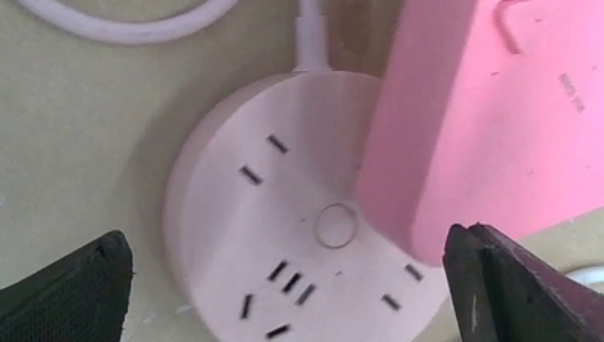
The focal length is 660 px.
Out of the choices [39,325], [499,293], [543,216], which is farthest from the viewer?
[543,216]

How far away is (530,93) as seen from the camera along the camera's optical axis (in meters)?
0.17

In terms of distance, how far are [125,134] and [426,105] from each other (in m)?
0.10

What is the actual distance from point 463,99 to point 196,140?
8.4 centimetres

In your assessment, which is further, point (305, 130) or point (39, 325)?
point (305, 130)

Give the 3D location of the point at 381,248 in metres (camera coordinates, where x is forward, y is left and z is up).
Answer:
(0.220, -0.026, -0.025)

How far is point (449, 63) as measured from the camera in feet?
0.53

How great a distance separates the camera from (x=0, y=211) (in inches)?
8.11

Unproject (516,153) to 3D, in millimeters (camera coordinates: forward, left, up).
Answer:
(179, -59, 5)

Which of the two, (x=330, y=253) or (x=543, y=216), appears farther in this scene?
(x=330, y=253)

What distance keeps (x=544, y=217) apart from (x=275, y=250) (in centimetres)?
8.1

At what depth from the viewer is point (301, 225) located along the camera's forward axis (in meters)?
0.21

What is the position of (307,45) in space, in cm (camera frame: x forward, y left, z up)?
(23.4, -0.2, 4.5)

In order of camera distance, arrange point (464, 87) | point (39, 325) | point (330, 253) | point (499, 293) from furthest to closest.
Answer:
point (330, 253) > point (464, 87) > point (499, 293) > point (39, 325)

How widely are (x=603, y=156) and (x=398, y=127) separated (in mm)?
70

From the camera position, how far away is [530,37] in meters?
0.17

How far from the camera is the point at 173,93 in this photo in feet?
0.72

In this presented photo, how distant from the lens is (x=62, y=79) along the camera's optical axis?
0.21 meters

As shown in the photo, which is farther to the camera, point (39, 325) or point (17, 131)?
point (17, 131)

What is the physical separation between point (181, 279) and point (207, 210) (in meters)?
0.03

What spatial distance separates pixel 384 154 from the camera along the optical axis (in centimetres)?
17.7

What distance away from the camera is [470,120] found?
168mm

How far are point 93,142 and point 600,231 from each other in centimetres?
21.9
